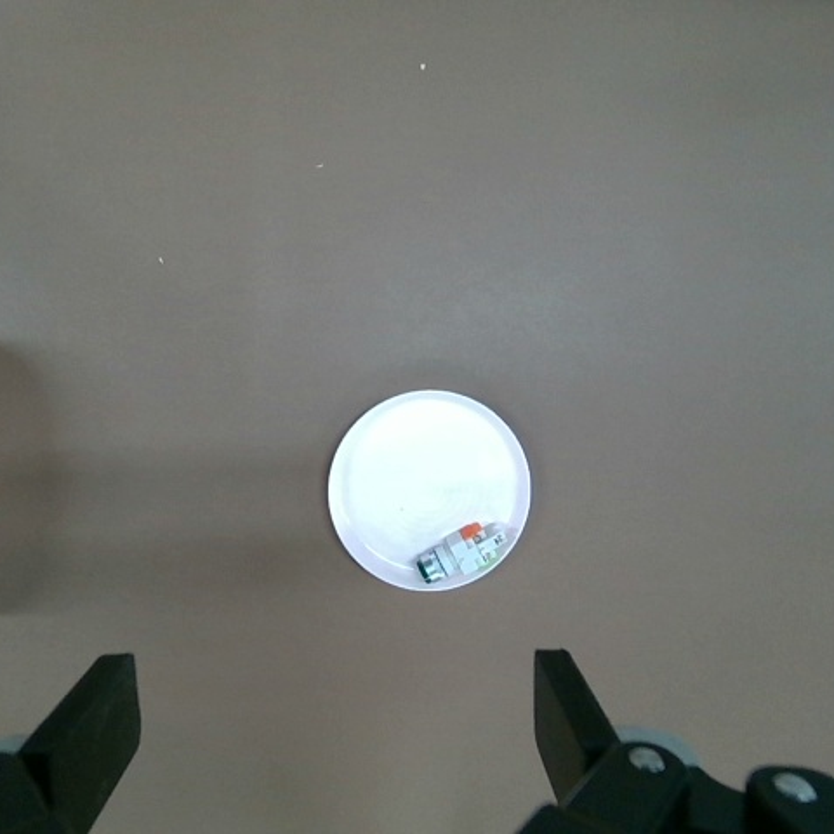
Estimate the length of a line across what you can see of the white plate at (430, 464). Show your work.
True span ≈ 18.5 cm
Opposite edges: (329, 490), (530, 490)
Span in pixels = 530 − 329 = 201 px
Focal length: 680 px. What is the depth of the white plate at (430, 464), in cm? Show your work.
Depth = focal length × true span ÷ span in pixels = 680 × 18.5 ÷ 201 = 62.6 cm
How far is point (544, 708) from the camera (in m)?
0.142
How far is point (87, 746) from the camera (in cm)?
12.3
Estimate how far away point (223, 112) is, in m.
0.604
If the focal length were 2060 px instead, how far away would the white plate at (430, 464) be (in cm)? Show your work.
Depth = focal length × true span ÷ span in pixels = 2060 × 18.5 ÷ 201 = 189.6 cm
